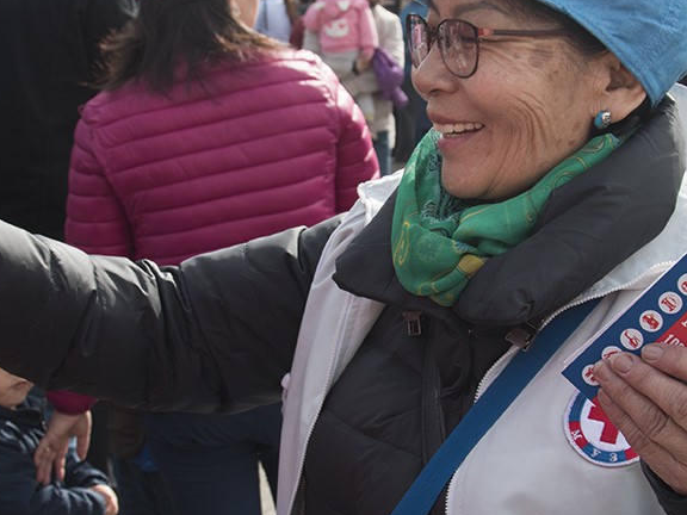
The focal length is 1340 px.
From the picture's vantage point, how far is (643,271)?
181 cm

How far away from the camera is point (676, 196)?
1897mm

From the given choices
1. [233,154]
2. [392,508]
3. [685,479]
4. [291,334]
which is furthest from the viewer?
[233,154]

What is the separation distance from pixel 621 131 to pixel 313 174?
1490mm

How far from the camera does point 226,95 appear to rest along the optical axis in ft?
11.1

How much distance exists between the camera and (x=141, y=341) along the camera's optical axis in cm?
230

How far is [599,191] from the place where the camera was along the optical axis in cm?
183

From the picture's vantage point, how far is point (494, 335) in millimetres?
1884

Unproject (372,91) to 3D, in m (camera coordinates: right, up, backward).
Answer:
(0.22, 1.24, -9.92)

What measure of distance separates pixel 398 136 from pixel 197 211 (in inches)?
364

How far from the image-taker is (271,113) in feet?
11.1

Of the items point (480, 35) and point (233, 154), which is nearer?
point (480, 35)

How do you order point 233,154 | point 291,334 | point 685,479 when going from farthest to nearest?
point 233,154
point 291,334
point 685,479

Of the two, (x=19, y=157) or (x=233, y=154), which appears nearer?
(x=233, y=154)

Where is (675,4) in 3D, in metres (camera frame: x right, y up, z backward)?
(0.49, 0.37, -1.97)

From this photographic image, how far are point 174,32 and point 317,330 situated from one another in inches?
62.4

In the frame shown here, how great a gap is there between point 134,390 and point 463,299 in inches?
29.4

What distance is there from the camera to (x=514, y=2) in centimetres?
200

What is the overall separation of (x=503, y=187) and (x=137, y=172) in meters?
1.54

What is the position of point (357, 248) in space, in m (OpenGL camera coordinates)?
(0.02, 0.01, -2.01)

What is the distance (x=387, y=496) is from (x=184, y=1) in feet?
6.35

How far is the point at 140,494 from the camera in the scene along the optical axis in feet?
13.2

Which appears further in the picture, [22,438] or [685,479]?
[22,438]
